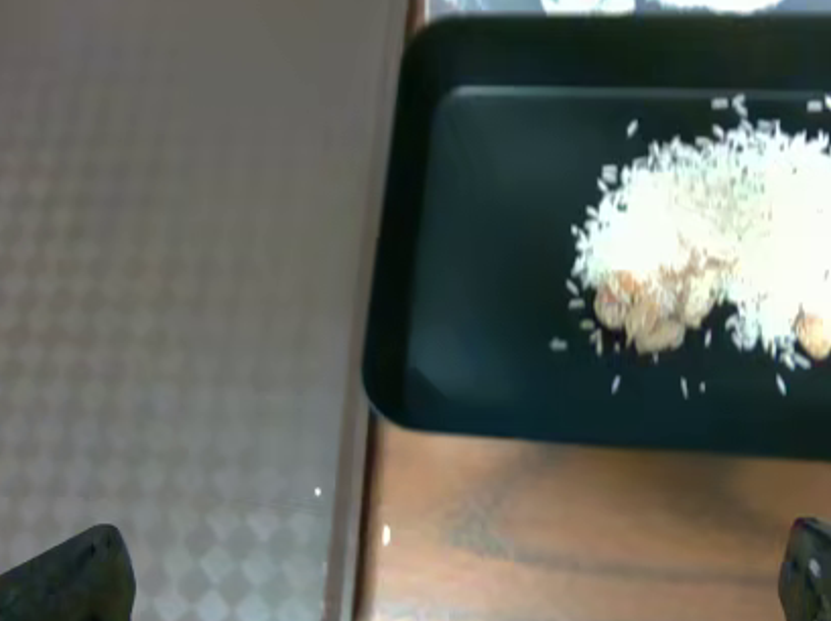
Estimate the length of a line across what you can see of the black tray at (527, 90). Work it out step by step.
Real size: about 18.3 cm
Edges: (729, 451), (757, 18)
Apparent size = sqrt((757 - 729)^2 + (451 - 18)^2) = 434 px
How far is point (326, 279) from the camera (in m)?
0.303
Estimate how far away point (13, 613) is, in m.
0.071
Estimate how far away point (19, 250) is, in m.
0.324
